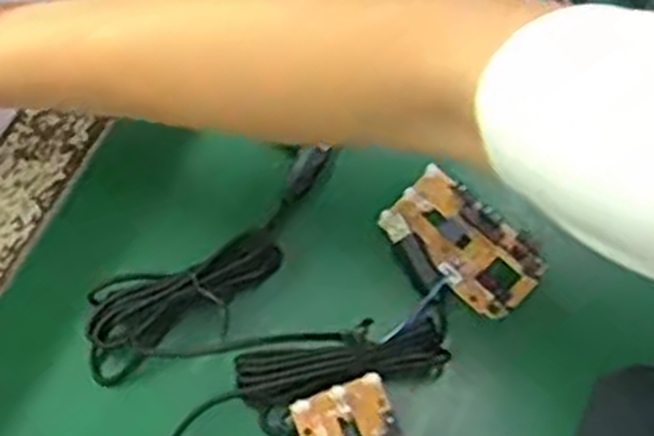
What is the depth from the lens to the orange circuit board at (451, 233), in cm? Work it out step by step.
Edges: (394, 201), (521, 304)
Real span parallel to the image plane ~ 8.1 cm
Span in the image = sqrt((521 - 394)**2 + (304 - 201)**2) = 164 px
Focal length ~ 910 px
Depth = focal length * real span / span in the image = 910 * 8.1 / 164 = 44.9 cm
